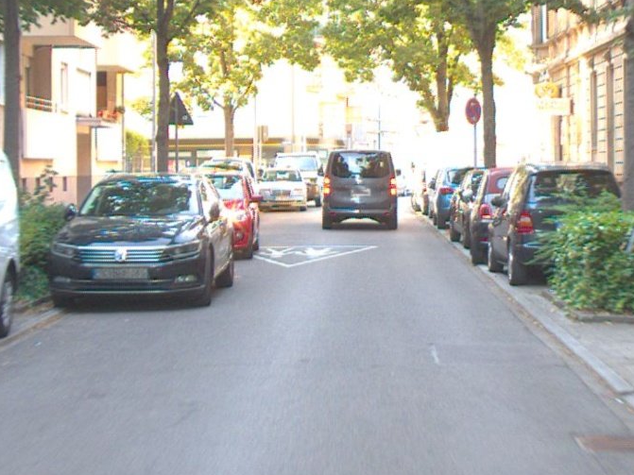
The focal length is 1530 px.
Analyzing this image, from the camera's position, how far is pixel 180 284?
1721 cm

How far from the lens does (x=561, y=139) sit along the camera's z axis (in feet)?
170

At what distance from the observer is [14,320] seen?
1499 cm

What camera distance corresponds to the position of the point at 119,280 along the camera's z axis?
1697 cm

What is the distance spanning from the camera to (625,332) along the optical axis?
14.6 meters

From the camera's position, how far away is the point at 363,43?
52786mm

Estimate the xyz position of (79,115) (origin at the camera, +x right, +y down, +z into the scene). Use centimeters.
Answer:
(-685, -337, 4450)

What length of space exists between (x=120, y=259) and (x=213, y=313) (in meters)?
1.19

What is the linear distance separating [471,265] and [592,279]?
9.30 metres

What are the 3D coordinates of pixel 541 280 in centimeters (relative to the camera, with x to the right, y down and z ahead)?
(315, 58, 2133)

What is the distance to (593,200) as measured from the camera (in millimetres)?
18125

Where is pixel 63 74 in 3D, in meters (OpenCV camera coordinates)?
(-7.06, -4.37, 42.92)

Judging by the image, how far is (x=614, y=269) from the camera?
1570cm

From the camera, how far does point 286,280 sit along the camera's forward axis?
21.7 metres

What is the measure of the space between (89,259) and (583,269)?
5461 millimetres

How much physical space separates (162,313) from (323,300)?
83.3 inches
